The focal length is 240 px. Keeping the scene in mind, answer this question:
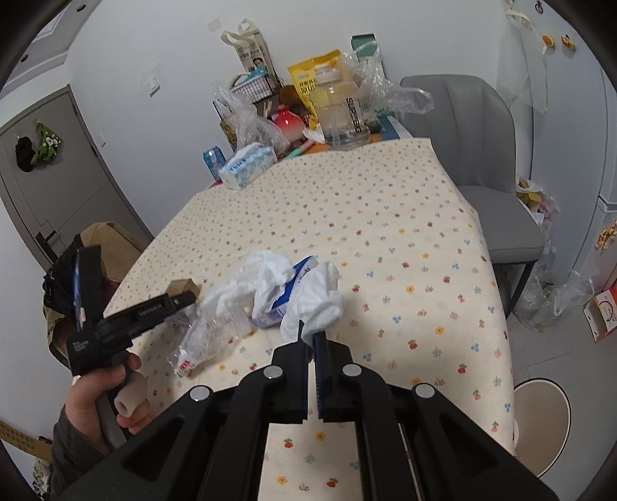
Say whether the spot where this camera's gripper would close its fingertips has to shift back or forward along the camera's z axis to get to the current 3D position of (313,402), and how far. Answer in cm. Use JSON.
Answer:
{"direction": "forward", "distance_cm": 3.4}

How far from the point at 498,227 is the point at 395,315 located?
67.7 cm

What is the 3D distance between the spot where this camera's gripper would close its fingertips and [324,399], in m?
0.060

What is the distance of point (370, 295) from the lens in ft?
0.722

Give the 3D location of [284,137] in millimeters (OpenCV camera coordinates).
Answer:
(-76, -402, 668)

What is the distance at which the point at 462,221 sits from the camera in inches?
9.65

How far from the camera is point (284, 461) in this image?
0.131 metres

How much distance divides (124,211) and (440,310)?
2.085m

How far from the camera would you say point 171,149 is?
110.1cm

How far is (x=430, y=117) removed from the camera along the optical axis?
0.674 metres

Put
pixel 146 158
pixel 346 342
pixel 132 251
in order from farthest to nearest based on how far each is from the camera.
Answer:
pixel 146 158, pixel 132 251, pixel 346 342

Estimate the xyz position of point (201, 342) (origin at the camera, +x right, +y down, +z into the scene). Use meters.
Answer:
(-0.106, 0.077, 0.208)

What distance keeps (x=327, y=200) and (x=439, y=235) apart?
196 mm

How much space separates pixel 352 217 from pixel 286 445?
28.2cm

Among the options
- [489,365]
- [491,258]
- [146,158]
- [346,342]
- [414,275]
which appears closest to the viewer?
[489,365]

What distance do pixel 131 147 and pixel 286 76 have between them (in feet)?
3.696

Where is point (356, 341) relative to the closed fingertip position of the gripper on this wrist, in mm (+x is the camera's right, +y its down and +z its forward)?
(40, 29, 62)

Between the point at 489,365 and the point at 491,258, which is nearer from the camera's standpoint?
the point at 489,365

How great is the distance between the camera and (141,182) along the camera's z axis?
1300 mm

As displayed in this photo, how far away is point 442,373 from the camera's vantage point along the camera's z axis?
144mm

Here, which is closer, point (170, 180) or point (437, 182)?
point (437, 182)

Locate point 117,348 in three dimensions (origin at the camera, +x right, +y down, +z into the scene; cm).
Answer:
(-16.7, 7.3, 14.6)

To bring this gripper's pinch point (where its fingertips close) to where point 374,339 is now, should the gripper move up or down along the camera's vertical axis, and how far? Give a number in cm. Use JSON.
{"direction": "down", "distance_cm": 2.6}

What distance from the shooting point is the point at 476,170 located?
0.723 m

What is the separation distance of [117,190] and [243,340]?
194.0cm

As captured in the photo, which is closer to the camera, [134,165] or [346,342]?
[346,342]

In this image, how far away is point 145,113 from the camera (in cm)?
92.5
